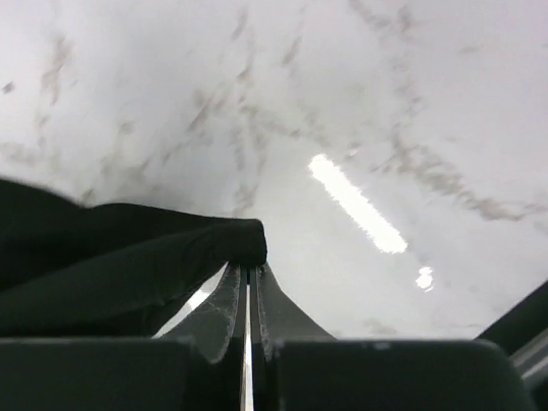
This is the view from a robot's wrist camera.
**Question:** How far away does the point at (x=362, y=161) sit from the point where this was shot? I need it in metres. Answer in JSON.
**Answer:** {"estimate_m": 0.238}

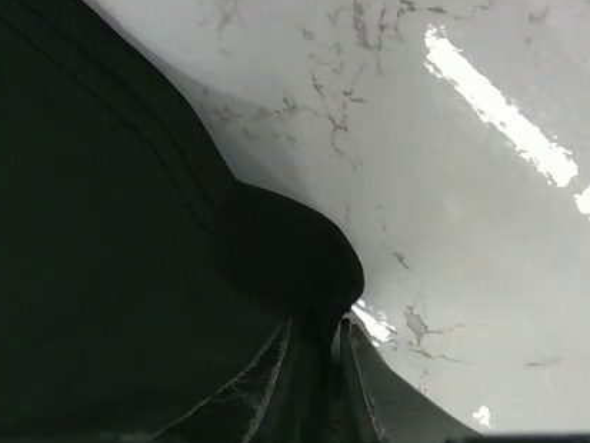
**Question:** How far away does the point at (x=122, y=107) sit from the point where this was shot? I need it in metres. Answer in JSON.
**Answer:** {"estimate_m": 0.139}

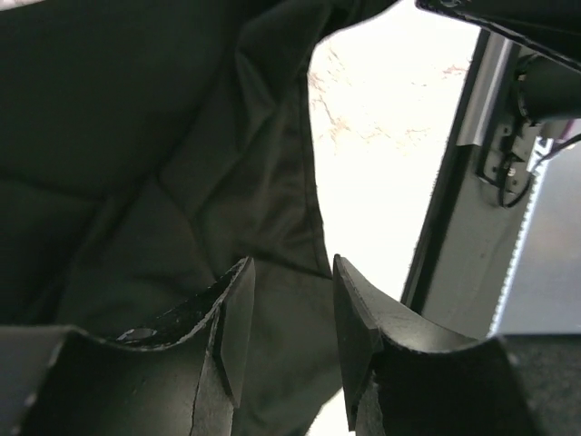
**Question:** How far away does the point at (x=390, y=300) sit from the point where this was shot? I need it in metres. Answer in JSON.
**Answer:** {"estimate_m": 0.099}

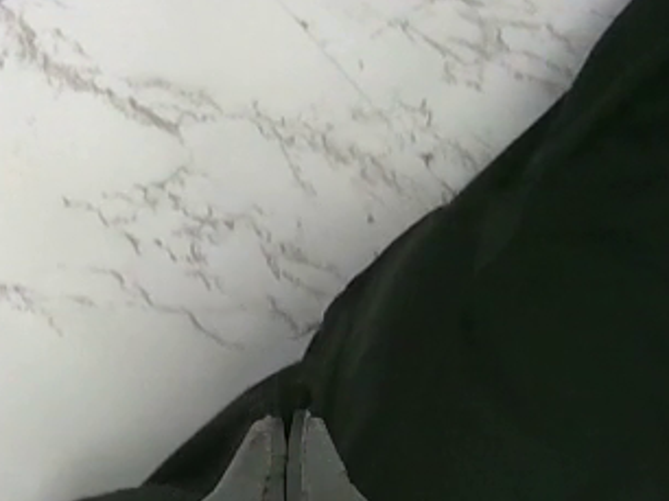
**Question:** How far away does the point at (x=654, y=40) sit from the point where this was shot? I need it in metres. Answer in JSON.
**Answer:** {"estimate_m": 0.389}

